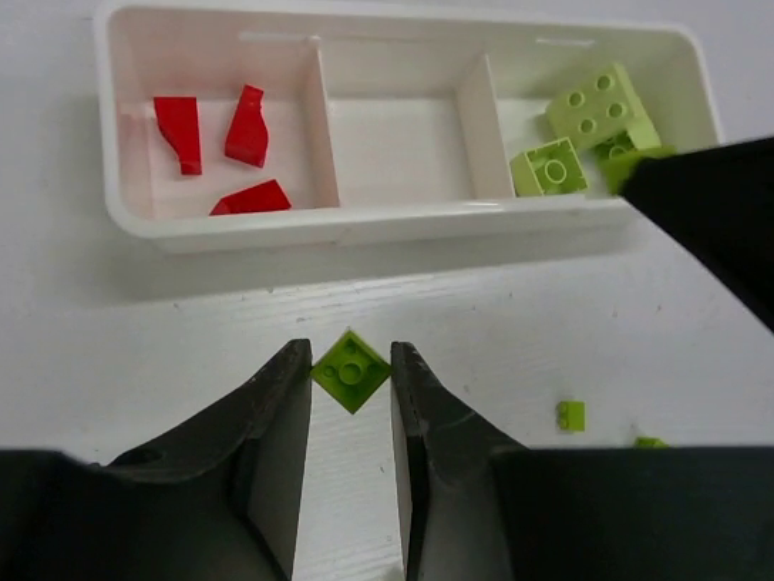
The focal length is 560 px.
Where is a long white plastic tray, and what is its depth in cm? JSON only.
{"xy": [399, 110], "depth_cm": 30.2}
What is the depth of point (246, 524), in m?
0.073
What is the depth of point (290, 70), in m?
0.264
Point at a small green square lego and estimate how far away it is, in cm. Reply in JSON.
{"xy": [352, 370], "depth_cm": 14.5}
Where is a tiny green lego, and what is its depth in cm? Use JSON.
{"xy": [547, 170], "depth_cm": 29.9}
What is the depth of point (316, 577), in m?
0.252
